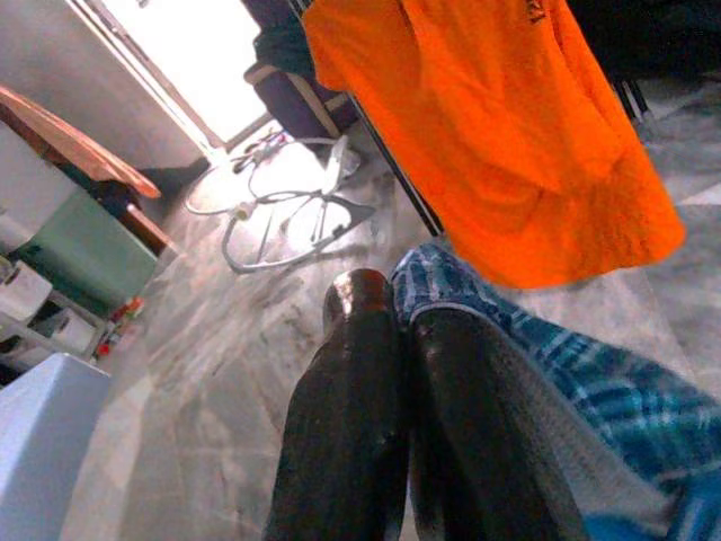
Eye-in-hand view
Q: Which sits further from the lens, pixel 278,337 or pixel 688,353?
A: Pixel 278,337
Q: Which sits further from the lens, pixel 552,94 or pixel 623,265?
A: Pixel 623,265
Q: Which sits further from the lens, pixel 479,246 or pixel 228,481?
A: Pixel 228,481
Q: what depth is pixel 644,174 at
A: 24.1 inches
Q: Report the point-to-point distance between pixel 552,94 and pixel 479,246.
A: 11.6 inches
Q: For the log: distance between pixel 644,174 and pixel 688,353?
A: 14.4 inches
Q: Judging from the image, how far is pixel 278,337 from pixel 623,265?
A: 37.6 inches
